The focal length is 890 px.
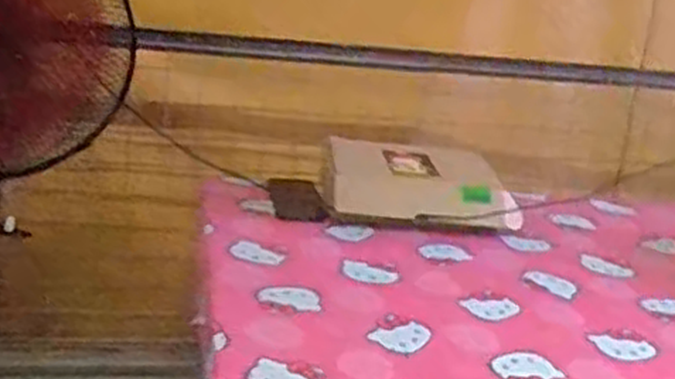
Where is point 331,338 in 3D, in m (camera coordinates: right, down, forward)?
(-0.006, 0.166, 1.005)

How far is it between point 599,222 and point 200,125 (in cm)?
70.8

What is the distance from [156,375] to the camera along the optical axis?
1.65 metres

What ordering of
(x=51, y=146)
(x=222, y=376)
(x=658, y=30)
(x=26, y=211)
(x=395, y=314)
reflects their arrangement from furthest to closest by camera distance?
(x=658, y=30), (x=26, y=211), (x=51, y=146), (x=395, y=314), (x=222, y=376)

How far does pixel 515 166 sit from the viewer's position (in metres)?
1.83

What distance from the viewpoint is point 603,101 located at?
5.852 feet

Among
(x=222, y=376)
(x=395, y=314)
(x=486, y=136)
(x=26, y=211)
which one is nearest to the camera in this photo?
(x=222, y=376)

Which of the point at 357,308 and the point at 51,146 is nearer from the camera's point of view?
the point at 357,308

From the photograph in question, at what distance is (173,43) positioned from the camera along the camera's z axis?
1465 millimetres

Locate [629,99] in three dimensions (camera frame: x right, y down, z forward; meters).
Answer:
(0.592, -0.182, 1.782)

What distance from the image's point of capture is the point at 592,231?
1.45m

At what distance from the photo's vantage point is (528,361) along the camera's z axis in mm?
1019

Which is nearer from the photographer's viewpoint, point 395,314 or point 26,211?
point 395,314

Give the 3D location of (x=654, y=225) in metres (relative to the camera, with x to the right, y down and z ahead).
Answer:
(0.566, 0.064, 1.580)

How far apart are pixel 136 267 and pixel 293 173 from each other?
1.087 ft

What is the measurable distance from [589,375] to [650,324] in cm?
19.3

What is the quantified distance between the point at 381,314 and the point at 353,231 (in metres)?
0.26

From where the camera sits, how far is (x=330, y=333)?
1.02 meters

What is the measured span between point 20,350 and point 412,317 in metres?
0.82

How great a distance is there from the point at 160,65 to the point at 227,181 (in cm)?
24.8

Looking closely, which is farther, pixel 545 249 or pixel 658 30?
pixel 658 30

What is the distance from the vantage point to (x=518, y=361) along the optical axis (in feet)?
3.33

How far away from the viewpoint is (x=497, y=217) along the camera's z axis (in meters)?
1.34
